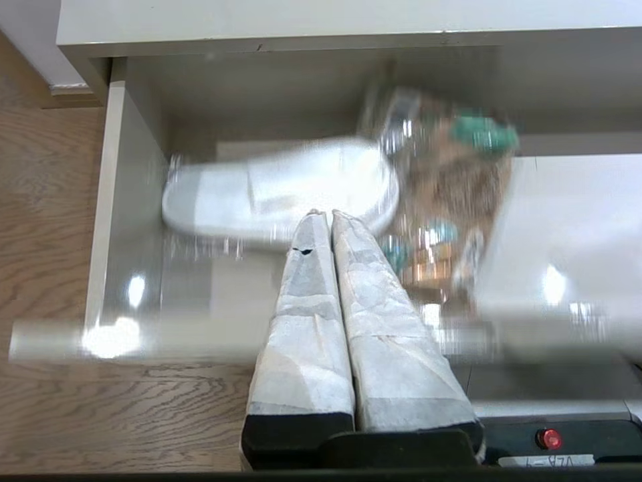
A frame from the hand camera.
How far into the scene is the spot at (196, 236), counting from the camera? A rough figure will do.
Close to 51 cm.

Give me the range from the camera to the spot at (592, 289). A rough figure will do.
The camera is 55 cm from the spot at (592, 289).

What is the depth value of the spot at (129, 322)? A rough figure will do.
It's 41 cm away.

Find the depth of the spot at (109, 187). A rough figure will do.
Depth: 38 cm.

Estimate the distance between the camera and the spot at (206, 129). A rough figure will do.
Maybe 57 cm.

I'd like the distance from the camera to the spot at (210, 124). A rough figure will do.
It's 56 cm away.

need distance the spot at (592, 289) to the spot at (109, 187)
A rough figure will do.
Around 55 cm.

